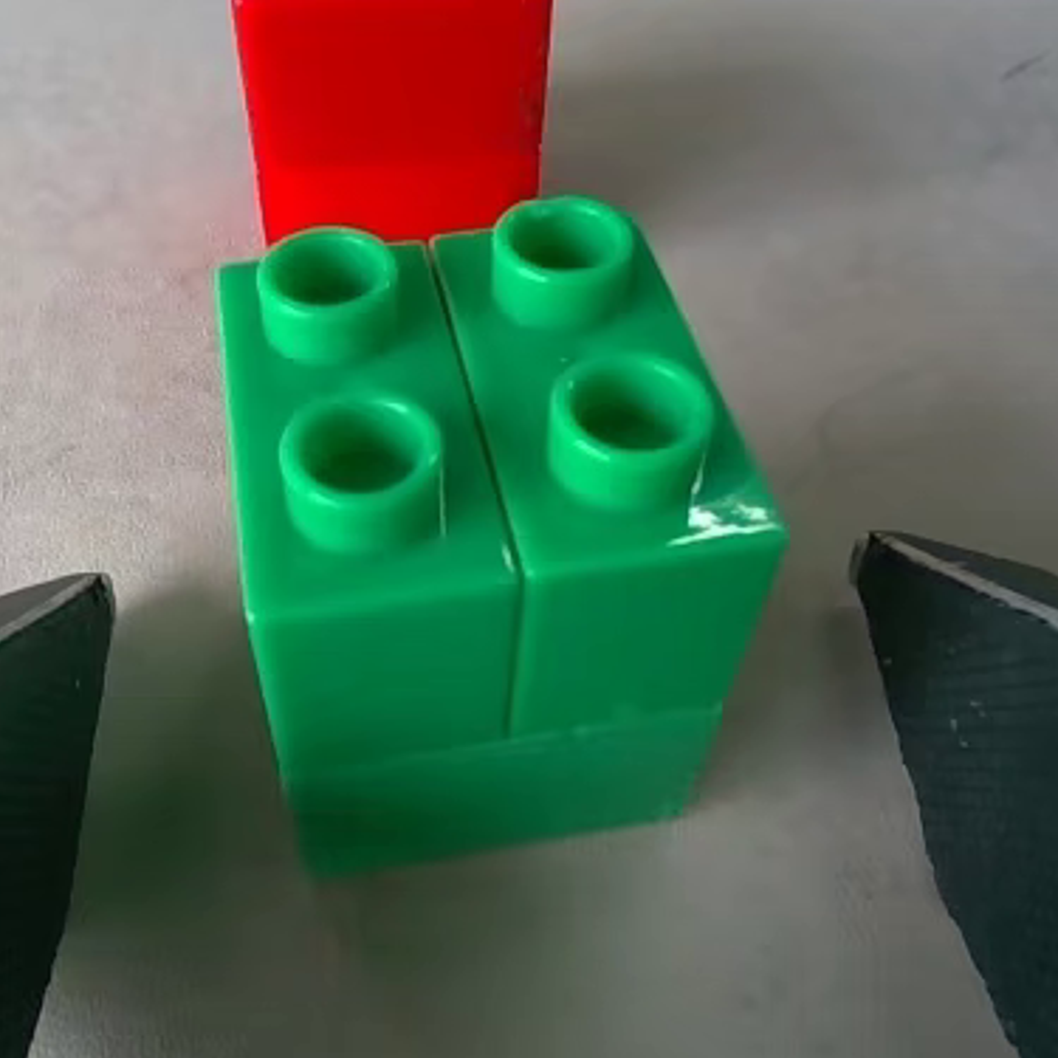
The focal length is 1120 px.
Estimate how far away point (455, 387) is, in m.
0.077
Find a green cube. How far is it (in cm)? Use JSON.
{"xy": [639, 503], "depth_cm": 6.9}
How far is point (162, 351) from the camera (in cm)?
12.7
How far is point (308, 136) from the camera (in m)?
0.111
